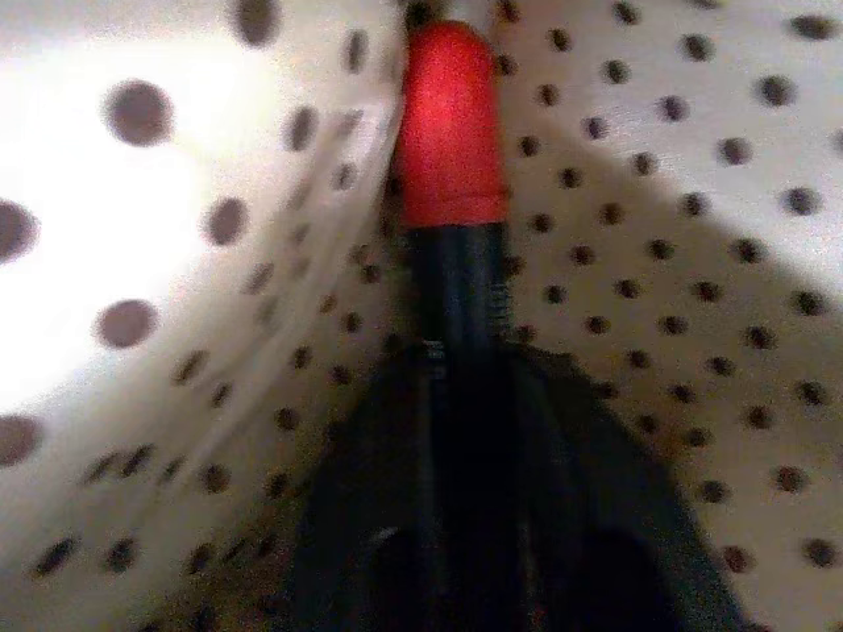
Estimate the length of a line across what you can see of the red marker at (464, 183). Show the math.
Real size: about 1.7 cm
Edges: (403, 190), (502, 180)
Size in the image = sqrt((502 - 403)^2 + (190 - 180)^2) = 100 px
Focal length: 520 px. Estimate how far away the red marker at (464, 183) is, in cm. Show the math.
Depth = focal length * real size / size in the image = 520 * 1.7 / 100 = 8.8 cm
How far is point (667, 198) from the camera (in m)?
0.092
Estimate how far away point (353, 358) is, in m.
0.098
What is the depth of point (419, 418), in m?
0.075
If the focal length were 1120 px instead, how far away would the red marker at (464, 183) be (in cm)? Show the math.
Depth = focal length * real size / size in the image = 1120 * 1.7 / 100 = 19.0 cm
